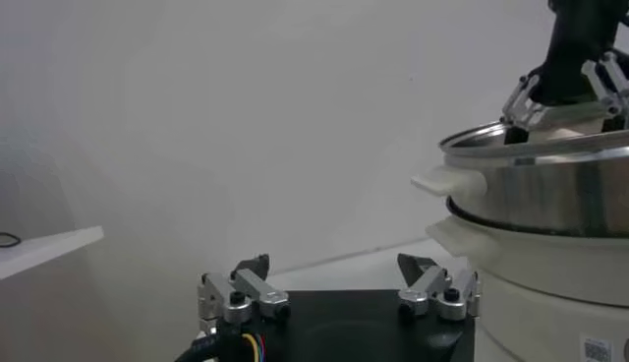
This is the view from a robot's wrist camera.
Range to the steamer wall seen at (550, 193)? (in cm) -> 23.7 centimetres.
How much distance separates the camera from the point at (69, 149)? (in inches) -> 25.4 inches.
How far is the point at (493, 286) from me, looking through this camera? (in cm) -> 31.5 centimetres.
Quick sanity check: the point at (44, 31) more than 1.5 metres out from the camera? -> Nope.
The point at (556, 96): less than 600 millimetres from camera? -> Yep.
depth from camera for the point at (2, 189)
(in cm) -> 66.0 centimetres.
